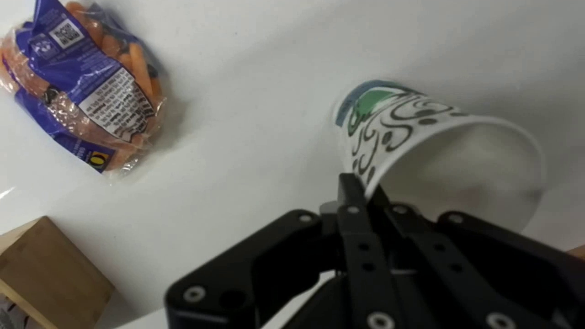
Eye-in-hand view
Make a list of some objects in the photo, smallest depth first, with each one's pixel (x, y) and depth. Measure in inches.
1. bag of baby carrots: [89, 82]; 7.8 in
2. wooden box: [42, 271]; 10.0 in

